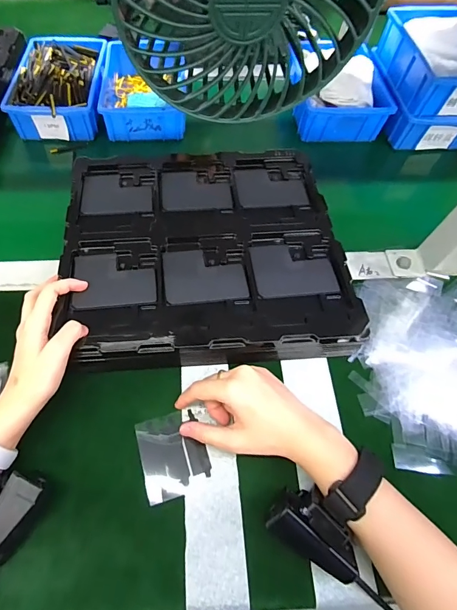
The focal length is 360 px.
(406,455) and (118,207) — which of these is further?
(118,207)

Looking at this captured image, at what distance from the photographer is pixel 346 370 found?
423mm

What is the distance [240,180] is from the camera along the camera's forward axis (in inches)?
18.71

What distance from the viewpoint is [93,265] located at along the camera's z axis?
1.285 feet

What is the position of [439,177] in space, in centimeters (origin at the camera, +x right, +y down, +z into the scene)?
(36.3, -22.7, 66.0)

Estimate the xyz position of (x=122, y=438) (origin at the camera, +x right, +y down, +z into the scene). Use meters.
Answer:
(-0.107, 0.129, 0.364)

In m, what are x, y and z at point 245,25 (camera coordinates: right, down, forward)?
(0.007, -0.120, 0.146)

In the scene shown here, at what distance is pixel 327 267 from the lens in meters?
0.423

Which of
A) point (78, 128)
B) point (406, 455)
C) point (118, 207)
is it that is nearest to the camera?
point (406, 455)

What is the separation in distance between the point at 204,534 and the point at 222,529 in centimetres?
1.6

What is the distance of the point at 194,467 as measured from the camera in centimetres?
36.1

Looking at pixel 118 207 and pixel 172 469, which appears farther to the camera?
pixel 118 207

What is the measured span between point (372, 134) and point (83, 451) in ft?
2.013

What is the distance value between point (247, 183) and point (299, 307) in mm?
188

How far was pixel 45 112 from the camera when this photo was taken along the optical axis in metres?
0.501

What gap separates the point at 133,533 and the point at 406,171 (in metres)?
0.667

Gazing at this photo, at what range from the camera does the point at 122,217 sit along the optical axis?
0.429m

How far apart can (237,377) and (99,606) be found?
21.3 cm

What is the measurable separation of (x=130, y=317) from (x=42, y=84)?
42.1 cm

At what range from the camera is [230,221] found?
0.437 meters

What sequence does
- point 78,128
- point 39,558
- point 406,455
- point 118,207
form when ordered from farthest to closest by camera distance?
point 78,128
point 118,207
point 406,455
point 39,558

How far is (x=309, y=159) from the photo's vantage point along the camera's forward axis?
0.651m

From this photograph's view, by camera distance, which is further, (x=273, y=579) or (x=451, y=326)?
(x=451, y=326)
